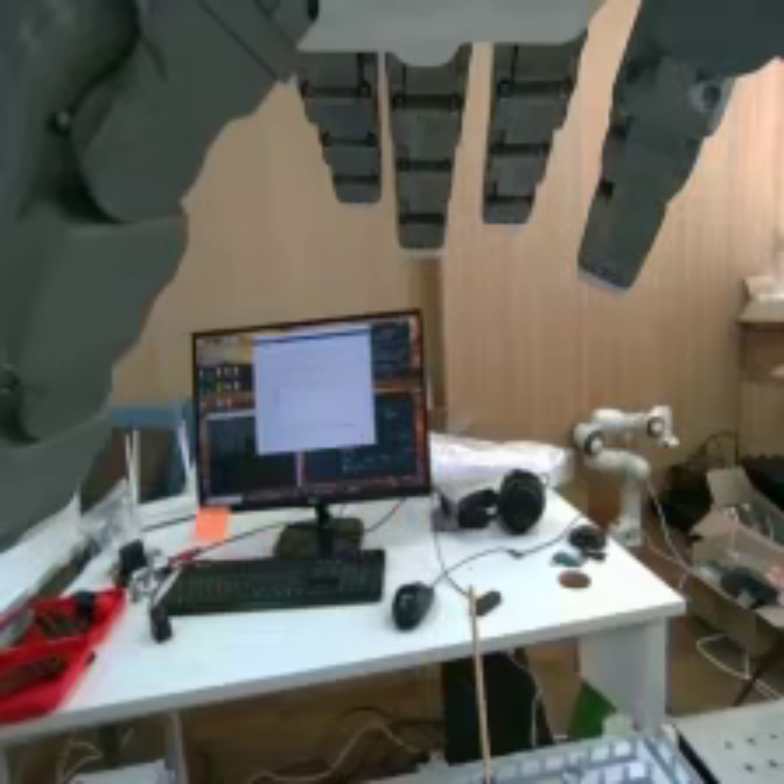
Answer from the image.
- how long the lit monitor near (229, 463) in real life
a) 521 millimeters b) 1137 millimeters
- a) 521 millimeters
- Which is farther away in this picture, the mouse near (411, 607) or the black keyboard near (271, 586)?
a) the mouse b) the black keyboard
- b) the black keyboard
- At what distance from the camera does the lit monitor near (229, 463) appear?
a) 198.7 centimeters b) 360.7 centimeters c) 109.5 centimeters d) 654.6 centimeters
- c) 109.5 centimeters
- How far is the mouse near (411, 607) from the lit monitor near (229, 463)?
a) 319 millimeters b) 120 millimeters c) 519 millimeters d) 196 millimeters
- c) 519 millimeters
